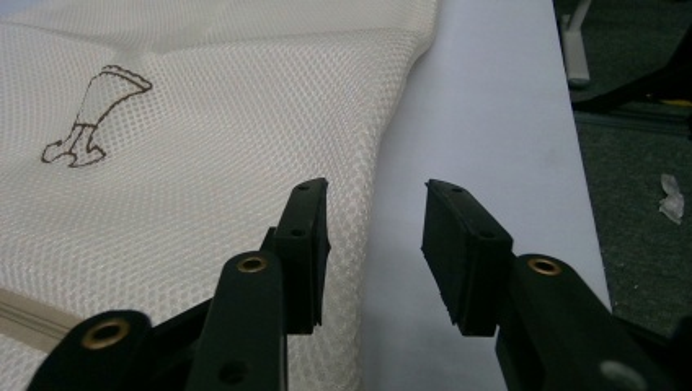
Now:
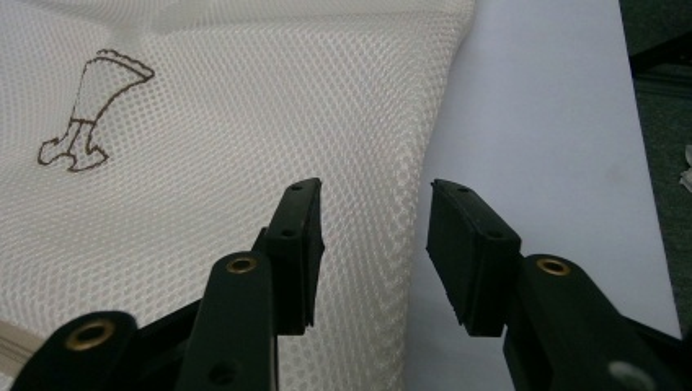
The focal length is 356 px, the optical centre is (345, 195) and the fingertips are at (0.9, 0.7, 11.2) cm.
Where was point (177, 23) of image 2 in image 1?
[174, 44]
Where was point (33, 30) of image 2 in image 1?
[47, 52]
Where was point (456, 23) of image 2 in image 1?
[412, 37]
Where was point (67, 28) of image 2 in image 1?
[77, 50]
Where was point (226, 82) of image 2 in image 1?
[215, 91]
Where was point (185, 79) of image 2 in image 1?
[179, 89]
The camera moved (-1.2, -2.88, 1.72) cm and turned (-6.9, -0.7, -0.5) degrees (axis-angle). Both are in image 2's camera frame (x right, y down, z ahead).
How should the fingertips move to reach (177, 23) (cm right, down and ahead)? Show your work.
Same point in image 1: (174, 44)
Lens distortion: small
Corrected for the turn = (174, 44) rotated by (6.9, 0.7, 0.5) degrees = (171, -10)
Shift in y = -10 - 23 = -33 px
Pixels from centre = -10 - 195 = -205 px
Depth = (focal length * move down - pixels from centre * move ahead) / shift = (356 * (-2.88) - (-205) * 1.72) / (-33) = (-1025.28 - (-352.6)) / (-33) = -672.68 / (-33) = 20.4 cm
Right of the camera: about -9.8 cm
Down from the camera: about -10.0 cm
Offset = (right, down, depth) - fingertips = (-9.8, -10.0, 20.4) - (0.9, 0.7, 11.2) = (-10.7, -10.7, 9.2) cm
Is that point where the fingertips would close? no
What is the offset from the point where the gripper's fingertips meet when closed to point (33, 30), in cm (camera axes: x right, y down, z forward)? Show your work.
Same point in image 1: (47, 52)
Lens distortion: small
Corrected for the turn = (47, 52) rotated by (6.9, 0.7, 0.5) degrees = (39, -2)
Shift in y = -2 - 30 = -32 px
Pixels from centre = -2 - 195 = -197 px
Depth = (focal length * move down - pixels from centre * move ahead) / shift = (356 * (-2.88) - (-197) * 1.72) / (-32) = (-1025.28 - (-338.84)) / (-32) = -686.44 / (-32) = 21.5 cm
Right of the camera: about -19.0 cm
Down from the camera: about -10.1 cm
Offset = (right, down, depth) - fingertips = (-19.0, -10.1, 21.5) - (0.9, 0.7, 11.2) = (-19.9, -10.8, 10.3) cm
Is that point where the fingertips would close? no
